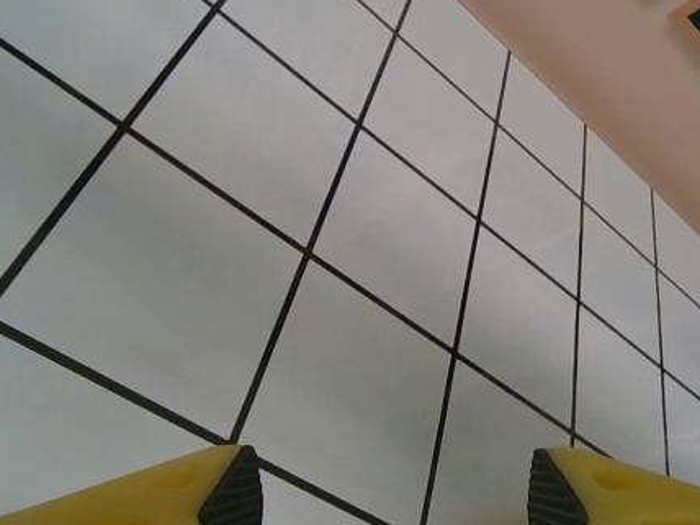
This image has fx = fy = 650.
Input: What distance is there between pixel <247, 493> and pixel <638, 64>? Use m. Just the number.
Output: 0.550
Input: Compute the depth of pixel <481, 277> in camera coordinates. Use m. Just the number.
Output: 0.387
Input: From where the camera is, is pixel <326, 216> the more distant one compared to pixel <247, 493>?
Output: Yep.
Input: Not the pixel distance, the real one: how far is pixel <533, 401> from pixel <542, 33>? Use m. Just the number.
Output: 0.323
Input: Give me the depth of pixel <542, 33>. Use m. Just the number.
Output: 0.532
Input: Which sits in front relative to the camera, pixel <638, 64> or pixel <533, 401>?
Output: pixel <533, 401>
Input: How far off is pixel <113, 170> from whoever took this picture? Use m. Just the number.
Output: 0.268
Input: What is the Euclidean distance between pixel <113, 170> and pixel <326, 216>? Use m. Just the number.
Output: 0.105
